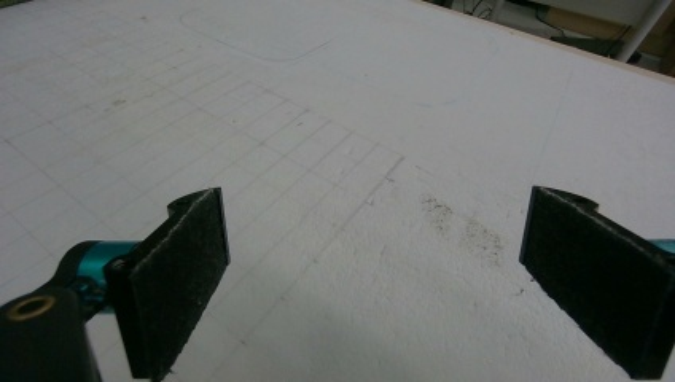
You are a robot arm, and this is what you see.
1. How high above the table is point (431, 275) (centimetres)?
0.0cm
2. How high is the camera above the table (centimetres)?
14.7cm
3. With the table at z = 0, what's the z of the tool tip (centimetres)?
6.0cm
